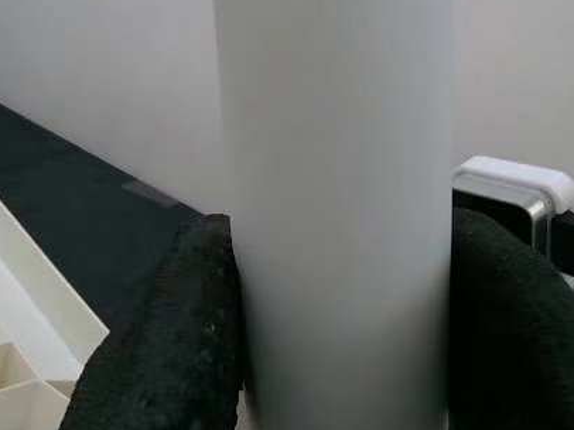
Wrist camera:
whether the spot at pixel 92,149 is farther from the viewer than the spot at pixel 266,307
yes
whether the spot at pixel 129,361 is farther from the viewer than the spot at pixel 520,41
no
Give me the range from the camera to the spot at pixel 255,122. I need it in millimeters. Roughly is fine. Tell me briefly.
Roughly 72mm.
